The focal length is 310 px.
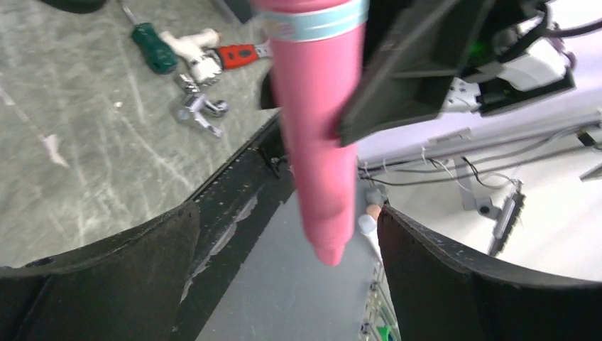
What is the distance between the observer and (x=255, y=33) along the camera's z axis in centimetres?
59.1

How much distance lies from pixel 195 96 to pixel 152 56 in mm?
68

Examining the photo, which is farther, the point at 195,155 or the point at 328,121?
the point at 195,155

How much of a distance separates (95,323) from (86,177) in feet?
0.903

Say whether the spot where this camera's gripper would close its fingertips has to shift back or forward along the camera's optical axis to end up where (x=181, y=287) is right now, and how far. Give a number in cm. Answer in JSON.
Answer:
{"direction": "back", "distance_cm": 2.2}

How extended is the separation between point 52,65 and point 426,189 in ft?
3.234

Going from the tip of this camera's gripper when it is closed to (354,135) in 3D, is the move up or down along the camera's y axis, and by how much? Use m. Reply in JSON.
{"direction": "up", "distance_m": 0.032}

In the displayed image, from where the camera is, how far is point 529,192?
85.4 centimetres

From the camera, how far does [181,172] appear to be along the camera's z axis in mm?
388

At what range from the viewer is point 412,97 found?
157 mm

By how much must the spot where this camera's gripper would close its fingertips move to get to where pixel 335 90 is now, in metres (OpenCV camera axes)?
(0.019, -0.047, -0.038)

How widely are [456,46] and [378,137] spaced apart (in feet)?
2.410

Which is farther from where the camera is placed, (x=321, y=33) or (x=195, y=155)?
(x=195, y=155)

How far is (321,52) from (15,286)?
0.095 meters

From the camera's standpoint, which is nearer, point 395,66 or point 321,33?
point 321,33

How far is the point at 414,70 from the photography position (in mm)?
135

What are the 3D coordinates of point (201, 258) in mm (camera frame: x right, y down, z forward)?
(-124, 107, 383)

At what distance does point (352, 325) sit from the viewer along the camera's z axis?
0.681m

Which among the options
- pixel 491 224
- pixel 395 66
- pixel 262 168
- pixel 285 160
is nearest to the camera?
pixel 395 66

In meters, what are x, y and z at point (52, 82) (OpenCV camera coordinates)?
(-0.235, -0.085, 0.288)

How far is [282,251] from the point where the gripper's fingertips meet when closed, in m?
0.393

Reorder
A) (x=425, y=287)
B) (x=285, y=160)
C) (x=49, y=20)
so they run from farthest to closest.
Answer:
1. (x=285, y=160)
2. (x=49, y=20)
3. (x=425, y=287)

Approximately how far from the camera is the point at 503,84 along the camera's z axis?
446mm

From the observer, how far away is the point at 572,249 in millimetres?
869

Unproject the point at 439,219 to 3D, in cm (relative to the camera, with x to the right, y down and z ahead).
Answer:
(47.2, 16.0, 103.2)

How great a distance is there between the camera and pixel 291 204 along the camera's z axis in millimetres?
574

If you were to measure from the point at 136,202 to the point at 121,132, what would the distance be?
0.078 meters
